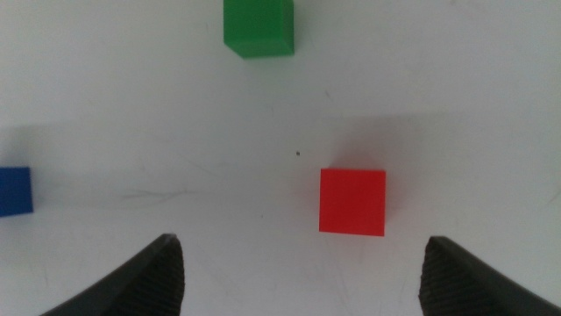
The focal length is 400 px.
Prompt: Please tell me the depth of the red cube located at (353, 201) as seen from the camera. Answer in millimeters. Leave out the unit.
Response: 300

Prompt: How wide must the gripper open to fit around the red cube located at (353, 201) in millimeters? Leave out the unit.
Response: 50

